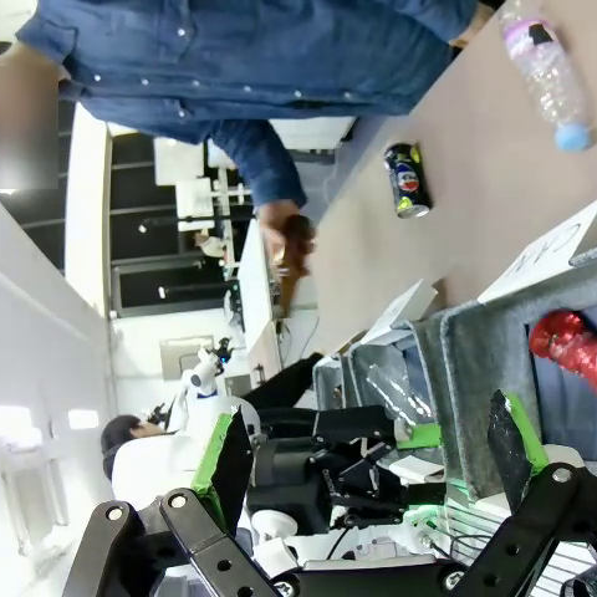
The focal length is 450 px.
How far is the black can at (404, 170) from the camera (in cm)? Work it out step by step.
Actual size: about 12.1 cm
Opposite edges: (398, 143), (416, 217)
Apparent size = sqrt((416 - 398)^2 + (217 - 143)^2) = 76 px
Distance = focal length * actual size / apparent size = 450 * 12.1 / 76 = 71.6 cm
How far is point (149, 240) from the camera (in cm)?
583.7
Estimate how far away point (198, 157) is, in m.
5.763
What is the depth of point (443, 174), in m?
0.638
